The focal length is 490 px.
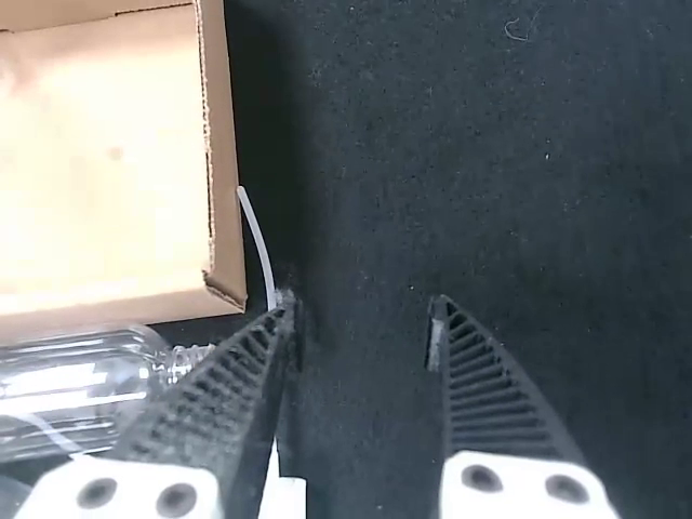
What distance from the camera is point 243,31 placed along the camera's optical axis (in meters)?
0.217

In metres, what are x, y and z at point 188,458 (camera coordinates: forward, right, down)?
(0.083, -0.025, 0.034)

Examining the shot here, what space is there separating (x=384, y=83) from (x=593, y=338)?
0.127m

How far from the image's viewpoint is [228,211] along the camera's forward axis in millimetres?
163

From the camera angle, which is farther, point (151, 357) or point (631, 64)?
point (631, 64)

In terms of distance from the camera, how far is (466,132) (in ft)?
0.643

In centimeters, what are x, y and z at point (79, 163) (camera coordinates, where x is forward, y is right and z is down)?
(20.3, -10.8, -3.7)

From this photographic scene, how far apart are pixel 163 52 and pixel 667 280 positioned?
22.0 centimetres

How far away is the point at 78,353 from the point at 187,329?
1.45 inches

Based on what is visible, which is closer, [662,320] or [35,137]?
[662,320]

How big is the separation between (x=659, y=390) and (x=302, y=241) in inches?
5.30

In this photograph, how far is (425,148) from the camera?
7.70 inches

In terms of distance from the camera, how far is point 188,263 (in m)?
0.188

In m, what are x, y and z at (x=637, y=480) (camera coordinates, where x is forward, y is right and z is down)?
(0.160, 0.097, 0.074)

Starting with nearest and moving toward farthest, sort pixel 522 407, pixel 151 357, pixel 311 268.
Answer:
pixel 522 407 → pixel 151 357 → pixel 311 268

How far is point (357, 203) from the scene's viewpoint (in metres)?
0.191

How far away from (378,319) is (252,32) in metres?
0.137

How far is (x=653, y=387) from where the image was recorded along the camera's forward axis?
0.166 m

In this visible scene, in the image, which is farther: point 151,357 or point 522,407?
point 151,357

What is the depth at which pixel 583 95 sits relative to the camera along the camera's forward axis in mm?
197

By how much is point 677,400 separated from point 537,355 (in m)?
0.047

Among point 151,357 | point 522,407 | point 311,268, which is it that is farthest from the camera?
point 311,268

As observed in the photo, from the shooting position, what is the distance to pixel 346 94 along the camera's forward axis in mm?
205
